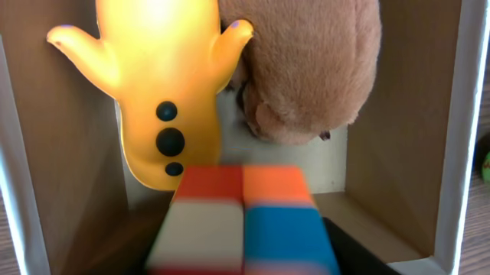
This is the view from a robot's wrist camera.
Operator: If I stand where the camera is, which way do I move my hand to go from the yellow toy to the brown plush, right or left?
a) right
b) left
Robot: a) right
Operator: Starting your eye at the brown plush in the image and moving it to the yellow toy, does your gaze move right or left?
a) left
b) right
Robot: a) left
